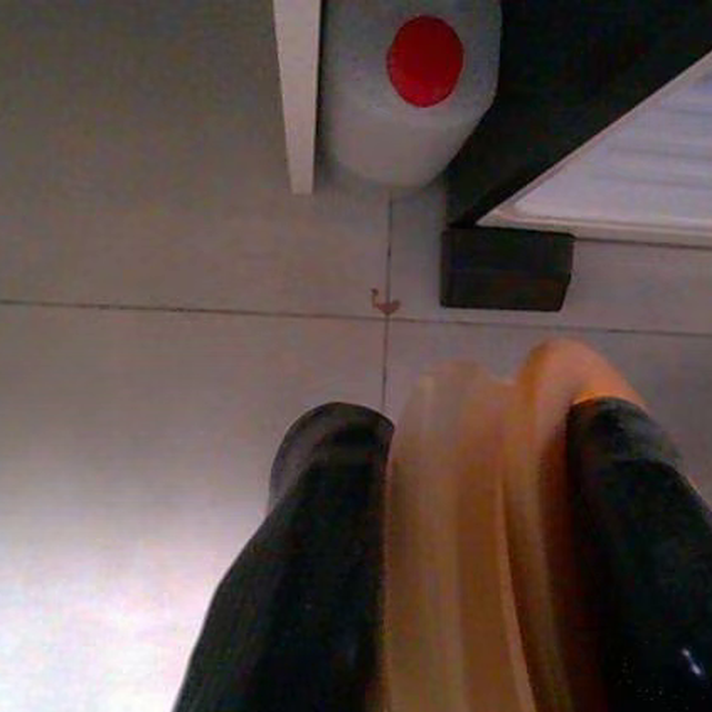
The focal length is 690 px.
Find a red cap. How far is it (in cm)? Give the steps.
Pixel: (423, 59)
Edge pixels: (391, 48), (460, 75)
Size in the image = sqrt((460 - 391)^2 + (75 - 48)^2) = 74 px
Physical size ≈ 4.2 cm
Depth = focal length * physical size / size in the image = 690 * 4.2 / 74 = 39.2 cm
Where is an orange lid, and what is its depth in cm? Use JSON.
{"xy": [497, 588], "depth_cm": 6.9}
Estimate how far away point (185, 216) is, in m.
0.565
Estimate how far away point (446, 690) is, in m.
0.065
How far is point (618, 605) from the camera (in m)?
0.062
